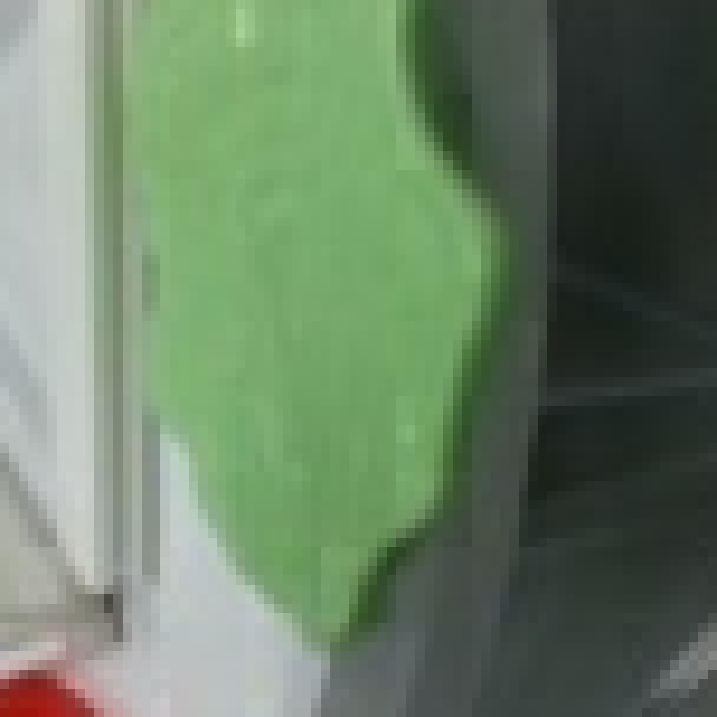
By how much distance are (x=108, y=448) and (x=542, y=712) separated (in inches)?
4.65

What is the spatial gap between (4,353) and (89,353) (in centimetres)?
3.4

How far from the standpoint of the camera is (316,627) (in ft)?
0.415

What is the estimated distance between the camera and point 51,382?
0.189 meters

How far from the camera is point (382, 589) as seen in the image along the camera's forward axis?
0.121m

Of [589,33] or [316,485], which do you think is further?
[589,33]

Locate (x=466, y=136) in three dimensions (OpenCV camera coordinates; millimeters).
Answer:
(9, -18, 121)

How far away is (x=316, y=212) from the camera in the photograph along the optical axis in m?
0.121

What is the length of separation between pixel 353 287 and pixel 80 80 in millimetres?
58

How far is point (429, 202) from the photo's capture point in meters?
0.104

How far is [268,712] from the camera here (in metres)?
0.158

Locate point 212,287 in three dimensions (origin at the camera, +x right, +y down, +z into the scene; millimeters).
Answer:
(-15, -7, 145)

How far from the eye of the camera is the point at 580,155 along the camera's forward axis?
0.756 feet

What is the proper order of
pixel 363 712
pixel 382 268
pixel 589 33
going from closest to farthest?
pixel 382 268 < pixel 363 712 < pixel 589 33

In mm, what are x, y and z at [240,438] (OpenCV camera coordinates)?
(-12, 8, 142)

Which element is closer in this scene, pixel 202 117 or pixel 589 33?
pixel 202 117

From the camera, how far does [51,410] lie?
0.188m

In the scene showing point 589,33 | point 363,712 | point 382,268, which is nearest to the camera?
point 382,268

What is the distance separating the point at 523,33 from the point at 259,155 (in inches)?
1.01

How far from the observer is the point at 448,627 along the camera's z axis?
0.446ft

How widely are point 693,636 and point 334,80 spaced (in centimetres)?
14.3

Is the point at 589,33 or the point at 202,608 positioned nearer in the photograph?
the point at 202,608

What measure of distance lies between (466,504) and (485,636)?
0.017 m
